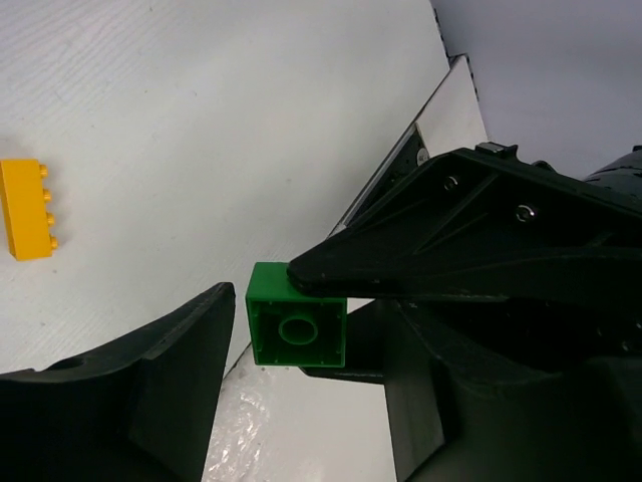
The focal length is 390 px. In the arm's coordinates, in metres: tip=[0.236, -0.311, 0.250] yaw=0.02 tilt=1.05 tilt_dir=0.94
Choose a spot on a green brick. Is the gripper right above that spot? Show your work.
Green brick: pixel (297, 330)
Going straight down, the gripper lands at: (102, 243)
Gap right in the image ≈ -0.015 m (measured parallel to the ground, though from here the point appears right of the landing spot)
Gap up in the image ≈ -0.008 m
Image right, in the arm's axes = (cos(yaw), sin(yaw)) = (cos(0.02), sin(0.02)) = (1.000, 0.020)
Image up, in the arm's axes = (-sin(yaw), cos(yaw)) = (-0.020, 1.000)
Move = gap right * image right + gap up * image up = -0.015 * (1.000, 0.020) + (-0.008) * (-0.020, 1.000) = (-0.015, -0.008) m
Target = tip + move = (0.236, -0.311) + (-0.015, -0.008) = (0.221, -0.319) m
Distance to move = sqrt((-0.015)^2 + (-0.008)^2) = 0.017 m
Lined up (within 0.02 m)? 0.017 < 0.02, so yes
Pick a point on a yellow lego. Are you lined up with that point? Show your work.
Yellow lego: pixel (27, 220)
Going straight down, the gripper lands at: (102, 243)
Gap right in the image ≈ -0.053 m
Gap up in the image ≈ 0.022 m
Image right, in the arm's axes = (cos(yaw), sin(yaw)) = (cos(0.02), sin(0.02)) = (1.000, 0.020)
Image up, in the arm's axes = (-sin(yaw), cos(yaw)) = (-0.020, 1.000)
Move = gap right * image right + gap up * image up = -0.053 * (1.000, 0.020) + 0.022 * (-0.020, 1.000) = (-0.053, 0.021) m
Target = tip + move = (0.236, -0.311) + (-0.053, 0.021) = (0.183, -0.290) m
Distance to move = sqrt((-0.053)^2 + 0.021^2) = 0.057 m
Lined up (within 0.02 m)? 0.057 >= 0.02, so no
